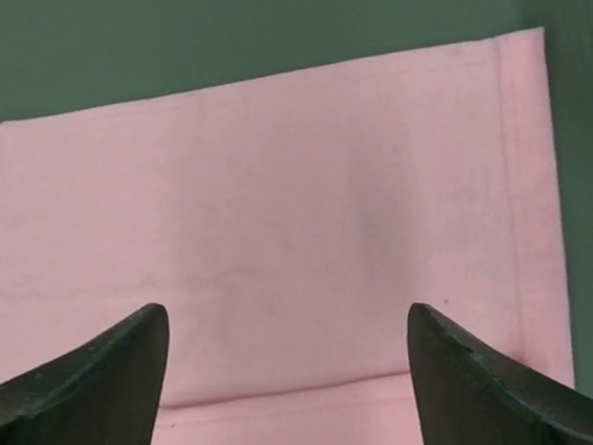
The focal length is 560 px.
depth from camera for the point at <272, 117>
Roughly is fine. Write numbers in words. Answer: Thirty-two centimetres.
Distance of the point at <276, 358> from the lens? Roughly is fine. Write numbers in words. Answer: Thirty-one centimetres.
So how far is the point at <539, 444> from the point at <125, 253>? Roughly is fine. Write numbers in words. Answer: Thirty centimetres.
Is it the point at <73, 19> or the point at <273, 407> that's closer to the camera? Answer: The point at <273, 407>.
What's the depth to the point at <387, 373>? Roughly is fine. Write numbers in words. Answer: Twenty-nine centimetres.
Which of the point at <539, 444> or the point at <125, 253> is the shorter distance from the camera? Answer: The point at <539, 444>.
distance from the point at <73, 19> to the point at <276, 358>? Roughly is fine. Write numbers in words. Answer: Twenty-five centimetres.
